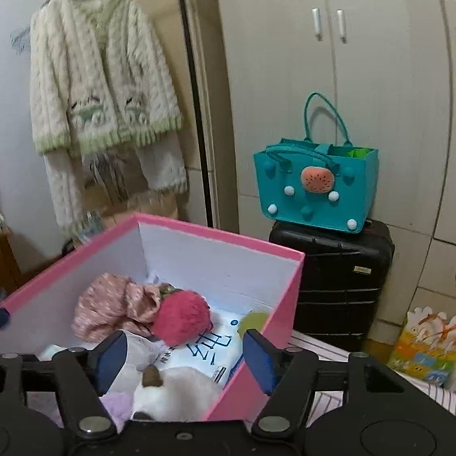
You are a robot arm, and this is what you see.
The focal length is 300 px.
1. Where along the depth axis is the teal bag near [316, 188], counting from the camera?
66.0 centimeters.
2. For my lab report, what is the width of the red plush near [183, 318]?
5.8 centimeters.
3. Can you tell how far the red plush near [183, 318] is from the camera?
27.1 centimeters.
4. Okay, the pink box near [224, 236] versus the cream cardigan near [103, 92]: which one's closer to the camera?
The pink box.
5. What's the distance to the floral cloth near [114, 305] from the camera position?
28.8 centimeters.
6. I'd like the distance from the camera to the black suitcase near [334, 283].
74.5 centimeters.
